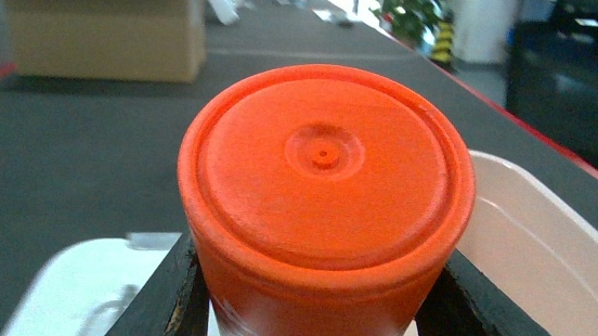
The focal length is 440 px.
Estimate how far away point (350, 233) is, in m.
0.062
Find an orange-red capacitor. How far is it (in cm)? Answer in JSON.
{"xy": [326, 186], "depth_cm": 6.6}
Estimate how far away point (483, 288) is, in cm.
7.4
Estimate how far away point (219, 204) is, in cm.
6.4
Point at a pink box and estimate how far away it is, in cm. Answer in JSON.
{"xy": [545, 254], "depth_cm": 37.4}
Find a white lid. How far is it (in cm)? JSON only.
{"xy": [56, 307], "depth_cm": 44.0}
